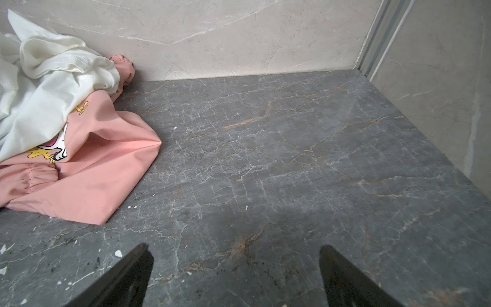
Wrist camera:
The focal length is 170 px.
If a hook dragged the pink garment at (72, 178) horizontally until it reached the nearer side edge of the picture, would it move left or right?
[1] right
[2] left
[2]

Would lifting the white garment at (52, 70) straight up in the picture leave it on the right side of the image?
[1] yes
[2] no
[2]

